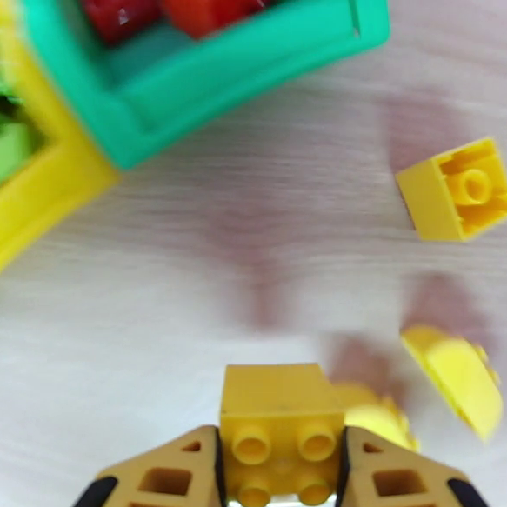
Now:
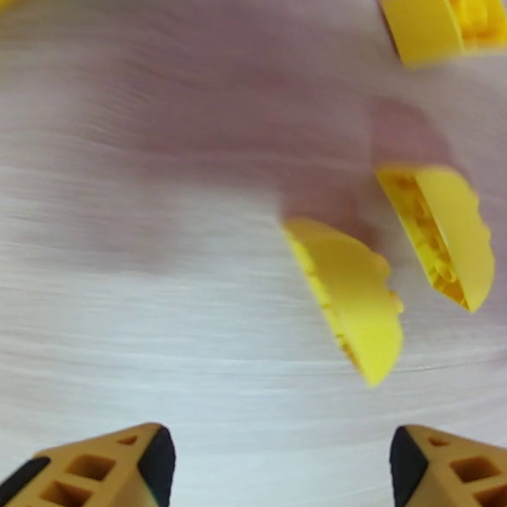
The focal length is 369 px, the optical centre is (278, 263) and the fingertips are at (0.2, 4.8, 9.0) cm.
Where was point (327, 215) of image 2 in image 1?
[362, 376]
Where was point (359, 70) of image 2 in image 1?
[381, 252]
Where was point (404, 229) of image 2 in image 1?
[428, 377]
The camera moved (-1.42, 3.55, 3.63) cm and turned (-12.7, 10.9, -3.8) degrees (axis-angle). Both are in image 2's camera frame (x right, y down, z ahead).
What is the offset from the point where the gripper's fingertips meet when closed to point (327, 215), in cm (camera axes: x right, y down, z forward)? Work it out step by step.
In image 1: (362, 376)
Lens distortion: too large to triangulate
Depth by eye ~ 13.9 cm
Right of the camera = (x - centre x) * depth / focal length = (327 - 278) * 13.9 / 369 = 1.8 cm
Down from the camera = (y - centre y) * depth / focal length = (215 - 263) * 13.9 / 369 = -1.8 cm
Offset = (right, down, depth) - fingertips = (1.8, -1.8, 13.9) - (0.2, 4.8, 9.0) = (1.6, -6.6, 4.9) cm
Between the fingers? no
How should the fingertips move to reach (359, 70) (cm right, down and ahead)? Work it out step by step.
In image 1: (381, 252)
Lens distortion: too large to triangulate
Depth by eye ~ 12.5 cm
Right of the camera ~ 3.1 cm
Down from the camera ~ -7.5 cm
Offset = (right, down, depth) - fingertips = (3.1, -7.5, 12.5) - (0.2, 4.8, 9.0) = (2.9, -12.3, 3.5) cm
Between the fingers? no
